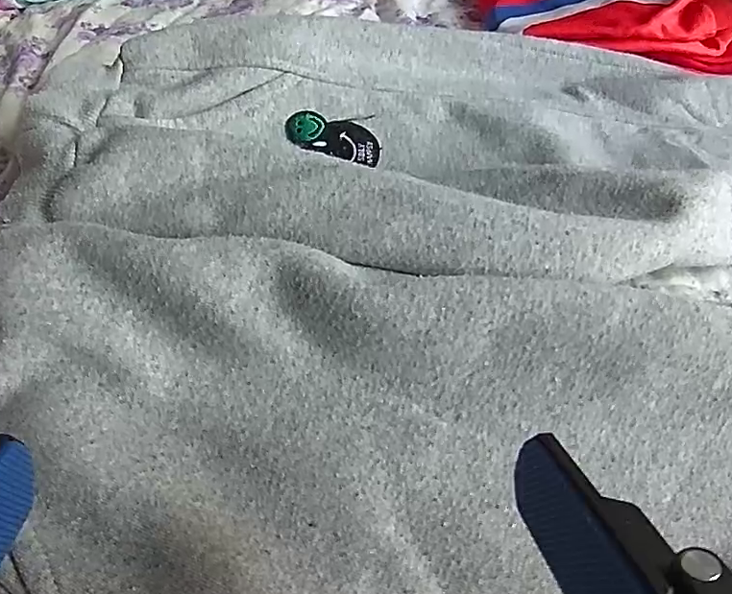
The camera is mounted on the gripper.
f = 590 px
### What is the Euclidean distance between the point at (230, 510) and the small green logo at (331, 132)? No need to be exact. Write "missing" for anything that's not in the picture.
Just about 20 cm.

